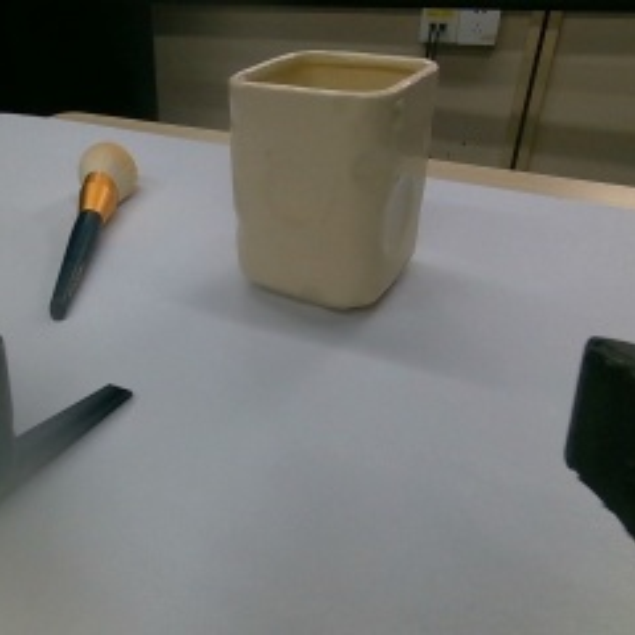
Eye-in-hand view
Two claims: the cup located at column 329, row 107 is to the left of the gold ferrule located at column 99, row 189, or the cup located at column 329, row 107 is to the right of the gold ferrule located at column 99, row 189, from the camera's view. Which direction appears in the true claim: left or right?
=> right
If this photo were rotated 90 degrees clockwise, would the gold ferrule located at column 99, row 189 be below or above the cup located at column 329, row 107?
=> above
